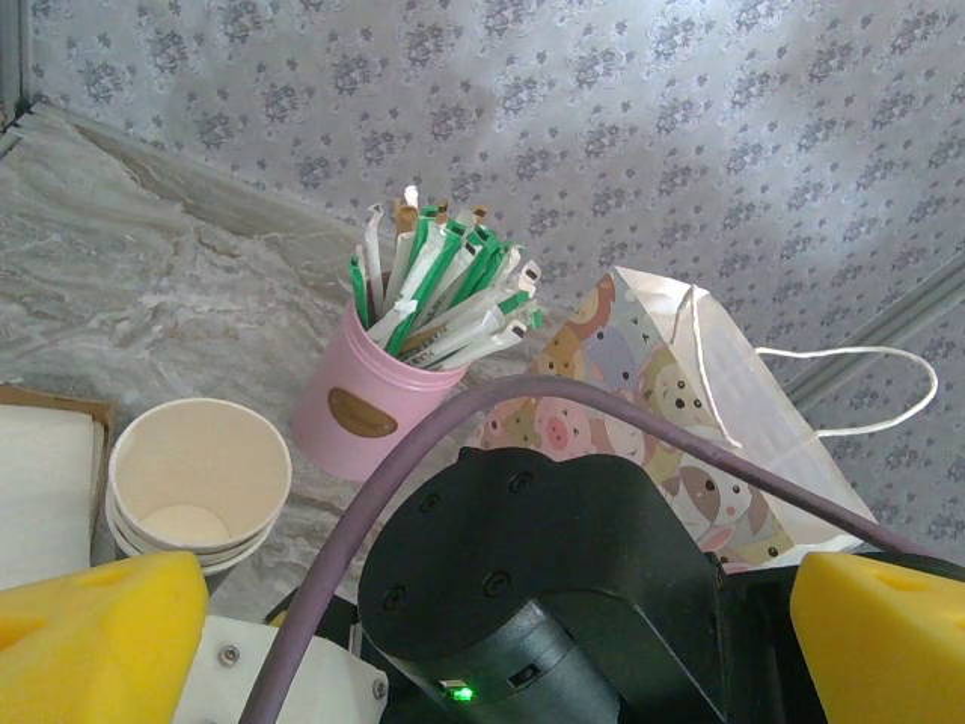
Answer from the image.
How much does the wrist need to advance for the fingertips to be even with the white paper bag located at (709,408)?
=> about 0.236 metres
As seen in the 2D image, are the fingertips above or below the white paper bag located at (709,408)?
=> below
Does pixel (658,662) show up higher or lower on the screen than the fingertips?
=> lower
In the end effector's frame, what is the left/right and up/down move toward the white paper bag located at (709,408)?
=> 0.126 metres right and 0.103 metres down
